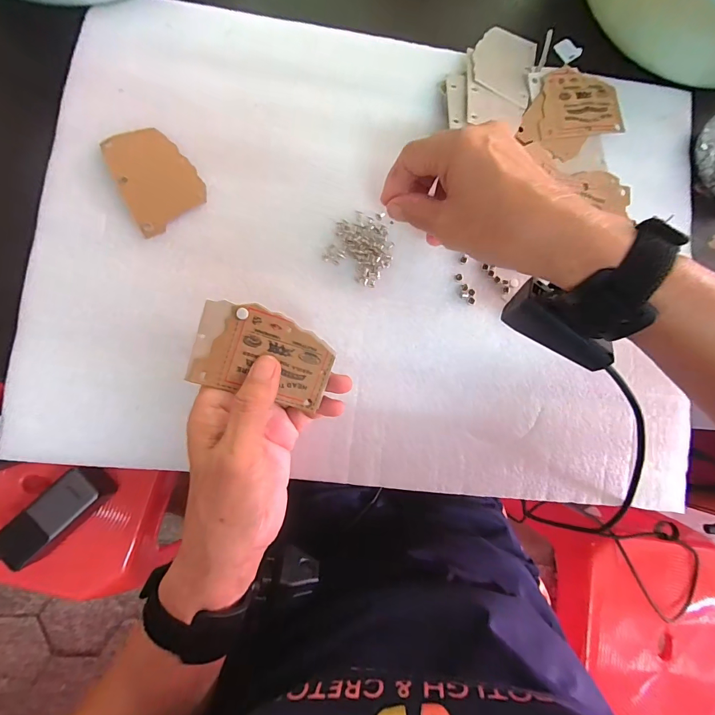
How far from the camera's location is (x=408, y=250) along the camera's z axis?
0.297 m

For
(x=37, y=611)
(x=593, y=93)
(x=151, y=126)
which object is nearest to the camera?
(x=151, y=126)

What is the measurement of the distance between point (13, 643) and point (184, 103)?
131.0 centimetres

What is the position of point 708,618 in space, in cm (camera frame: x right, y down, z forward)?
(54.1, 40.2, 57.3)

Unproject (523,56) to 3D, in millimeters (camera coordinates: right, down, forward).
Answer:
(147, -266, 329)

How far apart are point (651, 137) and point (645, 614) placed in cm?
65.8

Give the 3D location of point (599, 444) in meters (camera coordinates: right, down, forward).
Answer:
(0.193, 0.069, 0.296)

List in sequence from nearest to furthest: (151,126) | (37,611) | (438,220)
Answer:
(438,220) < (151,126) < (37,611)

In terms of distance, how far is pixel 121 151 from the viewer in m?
0.273

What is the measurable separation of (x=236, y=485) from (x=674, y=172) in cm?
44.3

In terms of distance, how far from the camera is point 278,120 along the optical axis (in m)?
0.302

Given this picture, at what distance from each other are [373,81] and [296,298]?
197 millimetres

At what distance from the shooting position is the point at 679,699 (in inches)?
20.18

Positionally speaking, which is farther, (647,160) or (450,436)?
(647,160)

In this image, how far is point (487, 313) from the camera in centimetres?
29.9

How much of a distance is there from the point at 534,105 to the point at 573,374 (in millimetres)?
228

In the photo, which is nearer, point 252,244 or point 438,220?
point 438,220

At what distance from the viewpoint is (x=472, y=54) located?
31.5cm

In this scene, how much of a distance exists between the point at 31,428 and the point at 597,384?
424mm

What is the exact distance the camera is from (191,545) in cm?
20.7

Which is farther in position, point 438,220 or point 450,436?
point 450,436

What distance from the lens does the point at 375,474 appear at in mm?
283

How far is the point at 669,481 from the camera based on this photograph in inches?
11.87
